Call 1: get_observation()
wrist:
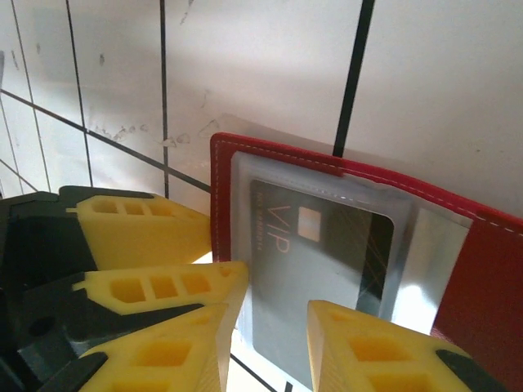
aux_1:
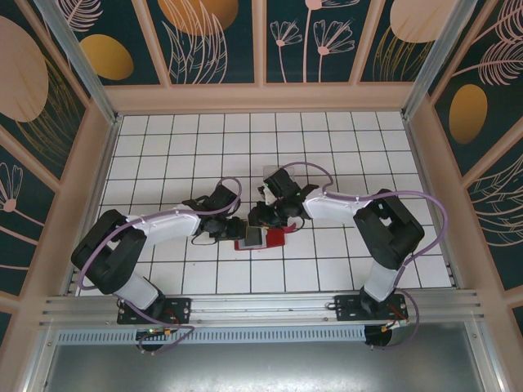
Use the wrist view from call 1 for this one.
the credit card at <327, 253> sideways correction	2.0 centimeters to the right
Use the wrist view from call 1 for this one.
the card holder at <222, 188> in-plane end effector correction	1.9 centimeters to the left / 1.4 centimeters up
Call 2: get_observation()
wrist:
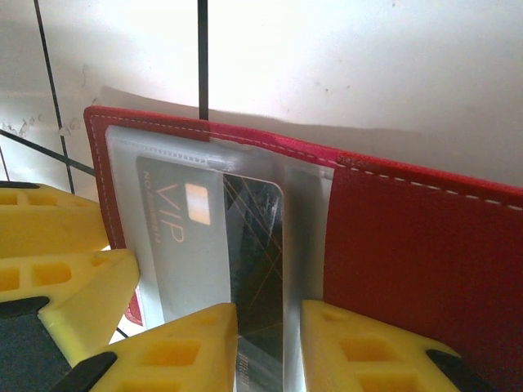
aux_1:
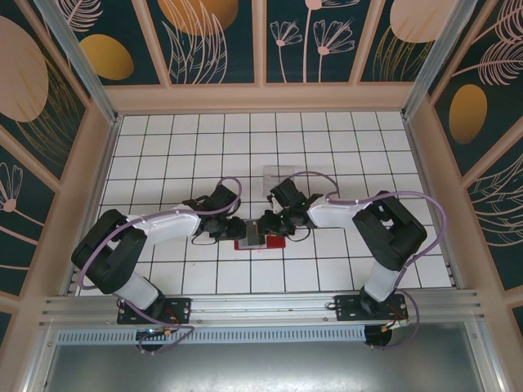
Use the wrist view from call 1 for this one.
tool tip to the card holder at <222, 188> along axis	6.0 centimeters
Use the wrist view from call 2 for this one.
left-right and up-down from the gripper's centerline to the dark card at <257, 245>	0.3 centimeters to the left / 2.3 centimeters up
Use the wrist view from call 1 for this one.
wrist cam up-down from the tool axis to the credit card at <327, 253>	0.7 centimeters up
